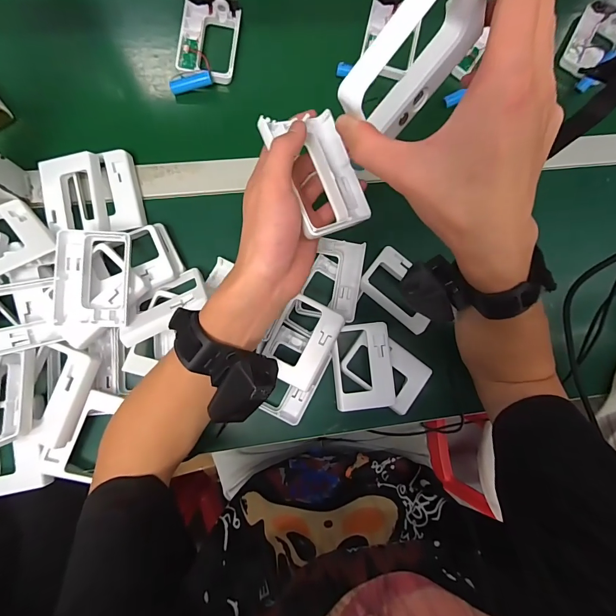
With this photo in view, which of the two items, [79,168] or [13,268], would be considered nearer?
[13,268]

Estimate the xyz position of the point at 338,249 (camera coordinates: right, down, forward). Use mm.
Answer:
(35, -67, 397)

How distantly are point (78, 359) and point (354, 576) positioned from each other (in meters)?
0.320

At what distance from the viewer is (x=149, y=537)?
276 millimetres

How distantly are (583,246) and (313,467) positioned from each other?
51.6 cm

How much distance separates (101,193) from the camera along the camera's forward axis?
14.98 inches

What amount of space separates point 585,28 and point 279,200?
574 mm

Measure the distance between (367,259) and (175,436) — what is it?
266 millimetres

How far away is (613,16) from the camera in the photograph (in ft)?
1.598

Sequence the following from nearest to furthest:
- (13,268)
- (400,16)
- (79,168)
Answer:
(400,16) → (13,268) → (79,168)

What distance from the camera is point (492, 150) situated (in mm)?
172

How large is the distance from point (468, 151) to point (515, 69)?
3.6 centimetres

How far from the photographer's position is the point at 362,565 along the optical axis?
10.60 inches

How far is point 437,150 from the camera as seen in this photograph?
0.589 feet

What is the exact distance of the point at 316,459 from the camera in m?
0.492

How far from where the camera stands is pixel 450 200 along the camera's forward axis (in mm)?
188

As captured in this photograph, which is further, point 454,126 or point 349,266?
point 349,266

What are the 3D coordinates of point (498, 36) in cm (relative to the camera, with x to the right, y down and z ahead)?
(8.7, -12.3, 15.7)

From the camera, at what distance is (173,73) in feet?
1.421

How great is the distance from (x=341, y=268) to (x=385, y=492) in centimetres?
27.5

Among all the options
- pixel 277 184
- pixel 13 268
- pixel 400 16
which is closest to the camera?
pixel 400 16

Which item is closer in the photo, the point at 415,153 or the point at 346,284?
the point at 415,153

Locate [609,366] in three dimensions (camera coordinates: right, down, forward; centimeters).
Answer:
(38.7, 7.5, 44.1)
